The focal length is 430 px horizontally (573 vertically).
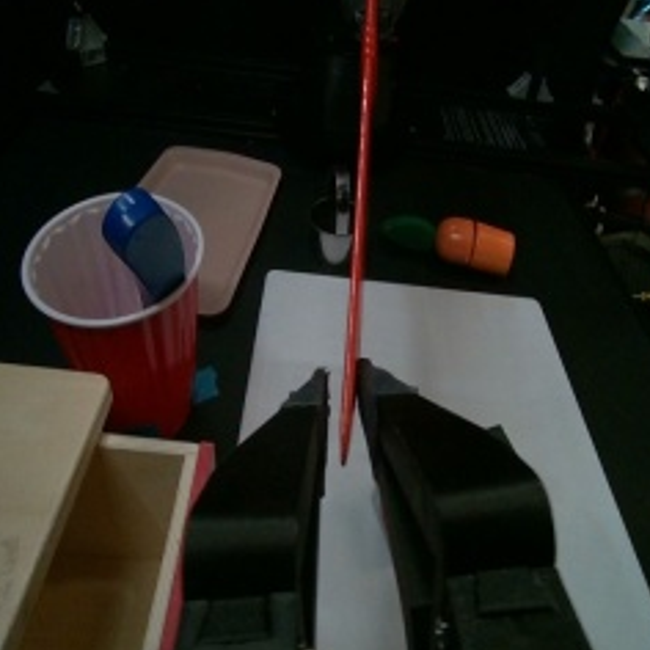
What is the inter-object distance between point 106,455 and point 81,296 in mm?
98

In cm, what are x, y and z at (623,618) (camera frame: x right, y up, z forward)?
(16.6, -12.2, 23.0)

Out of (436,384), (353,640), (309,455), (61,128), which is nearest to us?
(309,455)

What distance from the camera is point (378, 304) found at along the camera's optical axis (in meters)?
0.356

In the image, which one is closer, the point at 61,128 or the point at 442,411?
the point at 442,411

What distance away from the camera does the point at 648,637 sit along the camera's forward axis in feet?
0.741

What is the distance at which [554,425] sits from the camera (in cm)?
29.9

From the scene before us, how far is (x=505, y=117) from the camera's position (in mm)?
619

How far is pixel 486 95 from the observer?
2.113 ft

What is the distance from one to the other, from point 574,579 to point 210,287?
0.969ft

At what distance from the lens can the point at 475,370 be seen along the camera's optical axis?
323 millimetres

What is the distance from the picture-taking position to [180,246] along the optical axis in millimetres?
217

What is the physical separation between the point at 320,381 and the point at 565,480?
0.752 ft

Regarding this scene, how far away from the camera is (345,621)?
221mm

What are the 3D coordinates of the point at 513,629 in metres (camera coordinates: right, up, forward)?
(0.030, -0.036, 0.065)

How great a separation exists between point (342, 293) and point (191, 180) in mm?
199

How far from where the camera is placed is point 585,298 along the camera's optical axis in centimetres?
38.3

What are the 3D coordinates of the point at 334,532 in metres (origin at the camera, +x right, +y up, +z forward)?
(0.006, -0.091, 0.247)

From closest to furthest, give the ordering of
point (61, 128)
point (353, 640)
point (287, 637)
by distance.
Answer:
point (287, 637) < point (353, 640) < point (61, 128)

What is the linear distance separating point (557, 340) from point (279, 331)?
231 millimetres

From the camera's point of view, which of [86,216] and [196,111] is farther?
[196,111]

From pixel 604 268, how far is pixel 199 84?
0.523m

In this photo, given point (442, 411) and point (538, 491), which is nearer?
point (538, 491)
